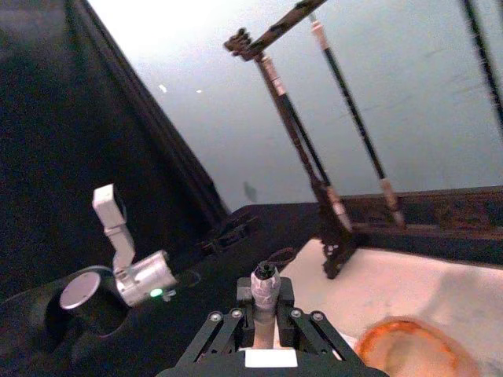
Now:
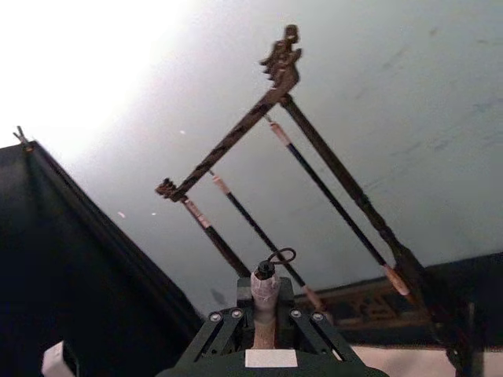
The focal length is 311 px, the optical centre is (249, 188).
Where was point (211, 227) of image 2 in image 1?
[285, 95]
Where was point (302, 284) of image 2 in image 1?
[382, 177]
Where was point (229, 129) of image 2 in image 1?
out of view
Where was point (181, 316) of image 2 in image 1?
[208, 204]
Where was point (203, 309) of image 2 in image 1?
[230, 202]
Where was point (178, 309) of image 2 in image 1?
[205, 196]
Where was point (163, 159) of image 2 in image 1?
[224, 22]
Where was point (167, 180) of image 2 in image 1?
[241, 30]
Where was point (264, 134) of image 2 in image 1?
out of view
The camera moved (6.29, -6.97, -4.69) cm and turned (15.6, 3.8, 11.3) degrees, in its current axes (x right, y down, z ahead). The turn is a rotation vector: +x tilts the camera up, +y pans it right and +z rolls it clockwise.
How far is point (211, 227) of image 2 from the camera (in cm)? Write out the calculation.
In image 1: (285, 95)
Lens distortion: small
Without the rotation = (285, 95) rotated by (-15.6, -3.8, -11.3) degrees = (253, 179)
Shift in y = 179 − 227 = -48 px
Pixels from centre = 179 − 188 = -9 px
Depth = (focal length × move down − pixels from centre × move ahead) ÷ shift = (311 × (-6.97) − (-9) × (-4.69)) ÷ (-48) = (-2167.67 − 42.21) ÷ (-48) = -2209.88 ÷ (-48) = 46.0 cm
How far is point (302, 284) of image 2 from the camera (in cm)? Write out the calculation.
In image 1: (382, 177)
Lens distortion: small
Without the rotation = (382, 177) rotated by (-15.6, -3.8, -11.3) degrees = (364, 238)
Shift in x = 364 − 302 = 62 px
Pixels from centre = 364 − 249 = 115 px
Depth = (focal length × move right − pixels from centre × move ahead) ÷ shift = (311 × 6.29 − 115 × (-4.69)) ÷ 62 = (1956.19 − (-539.35)) ÷ 62 = 2495.54 ÷ 62 = 40.3 cm
